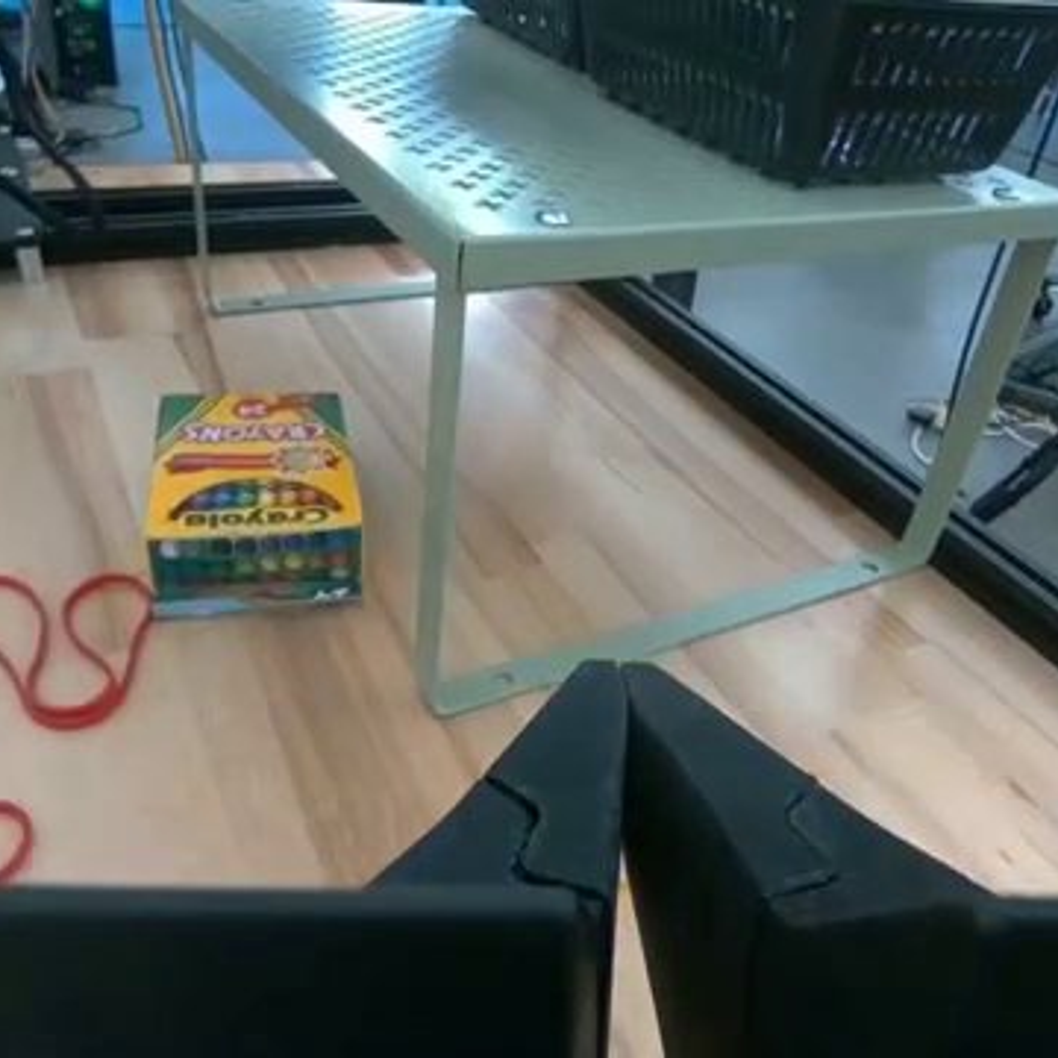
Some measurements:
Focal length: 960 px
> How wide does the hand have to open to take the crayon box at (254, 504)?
Roughly 7.2 centimetres.
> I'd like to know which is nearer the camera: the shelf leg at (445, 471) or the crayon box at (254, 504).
The shelf leg.
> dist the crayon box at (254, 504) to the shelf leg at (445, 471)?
Roughly 11.3 centimetres.
